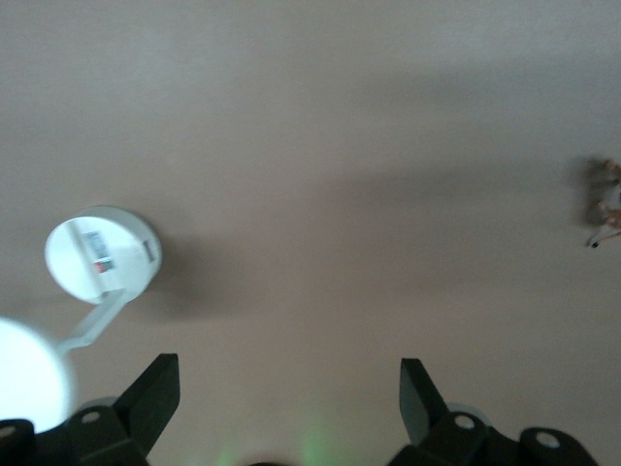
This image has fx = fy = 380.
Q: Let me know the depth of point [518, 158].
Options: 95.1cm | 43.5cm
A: 43.5cm
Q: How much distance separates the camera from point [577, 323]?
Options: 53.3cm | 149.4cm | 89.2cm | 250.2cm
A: 53.3cm
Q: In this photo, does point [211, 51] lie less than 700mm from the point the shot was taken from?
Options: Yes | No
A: Yes
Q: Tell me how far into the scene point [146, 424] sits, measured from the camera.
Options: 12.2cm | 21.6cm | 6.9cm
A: 12.2cm
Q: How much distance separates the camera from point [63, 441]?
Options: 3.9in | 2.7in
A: 3.9in
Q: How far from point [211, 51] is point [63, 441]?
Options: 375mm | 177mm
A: 375mm
